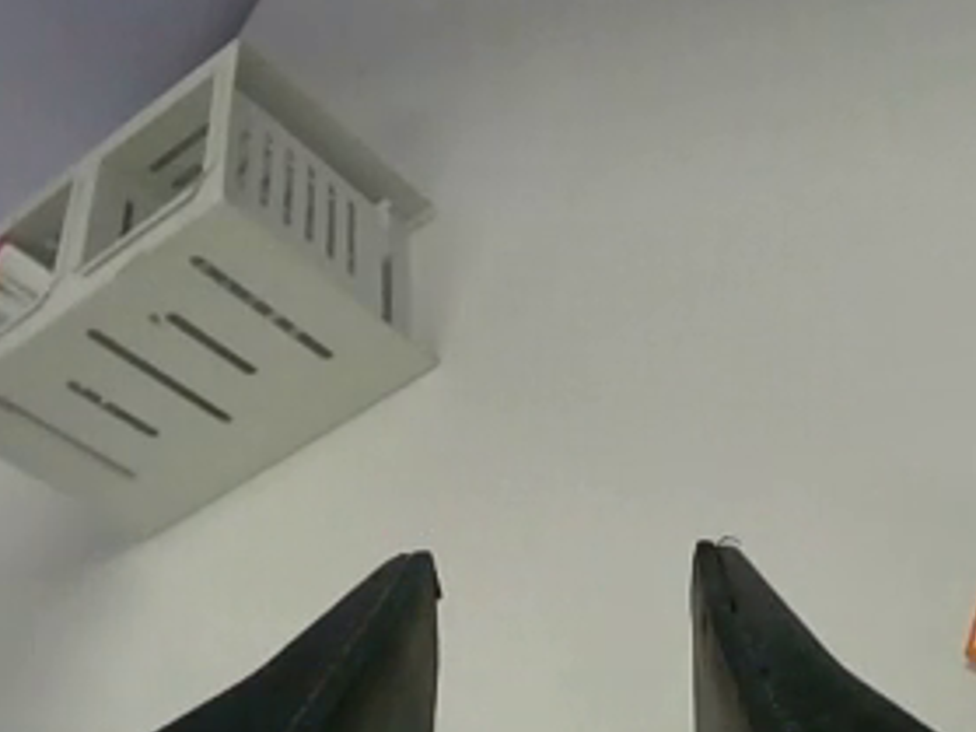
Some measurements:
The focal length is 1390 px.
Input: Is the white organiser box seen at (x=222, y=316) closer to the image's right edge than to its left edge?
Output: no
Input: Suppose the white organiser box seen at (x=222, y=316) gets bumped leftward in the photo. Does that move it toward the centre?
Output: no
